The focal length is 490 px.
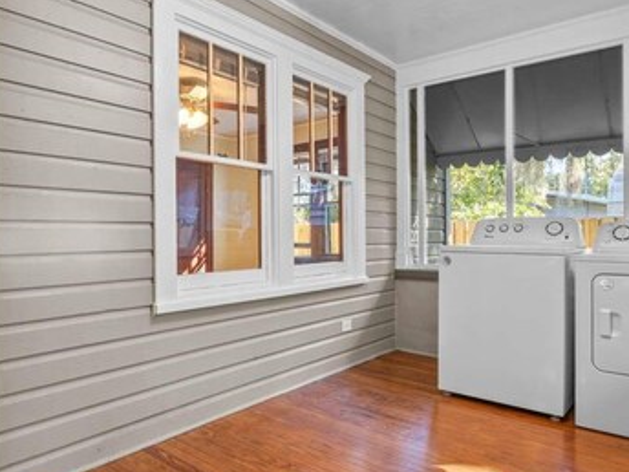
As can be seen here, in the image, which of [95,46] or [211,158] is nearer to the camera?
[95,46]

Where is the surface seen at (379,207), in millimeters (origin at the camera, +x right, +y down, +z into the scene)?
(525, -236, 4193)

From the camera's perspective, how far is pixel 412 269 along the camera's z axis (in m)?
4.30

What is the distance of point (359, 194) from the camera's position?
391cm

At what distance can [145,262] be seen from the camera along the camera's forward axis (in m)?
2.29

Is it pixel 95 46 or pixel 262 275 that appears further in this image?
pixel 262 275

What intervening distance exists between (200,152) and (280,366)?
143 cm

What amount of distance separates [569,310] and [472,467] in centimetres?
112

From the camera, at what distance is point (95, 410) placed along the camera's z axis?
82.3 inches

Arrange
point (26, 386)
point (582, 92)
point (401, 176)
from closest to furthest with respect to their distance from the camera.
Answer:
1. point (26, 386)
2. point (582, 92)
3. point (401, 176)

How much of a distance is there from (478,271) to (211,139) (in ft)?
5.80

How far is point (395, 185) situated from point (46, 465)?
3.37 meters

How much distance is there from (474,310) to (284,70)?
6.26ft

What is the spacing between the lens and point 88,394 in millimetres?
2061

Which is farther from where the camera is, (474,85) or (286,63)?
(474,85)

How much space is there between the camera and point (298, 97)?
3.47m

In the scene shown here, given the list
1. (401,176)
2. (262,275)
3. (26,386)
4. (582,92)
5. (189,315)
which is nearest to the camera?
(26,386)

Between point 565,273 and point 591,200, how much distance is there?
1.03m

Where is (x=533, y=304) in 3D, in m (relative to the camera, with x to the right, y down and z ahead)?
(1.22, 0.39, 2.88)

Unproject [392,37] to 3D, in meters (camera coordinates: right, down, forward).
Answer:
(0.57, -1.50, 3.81)

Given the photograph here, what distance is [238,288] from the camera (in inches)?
114

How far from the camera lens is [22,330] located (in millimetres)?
1834

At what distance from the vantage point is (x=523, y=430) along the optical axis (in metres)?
2.67
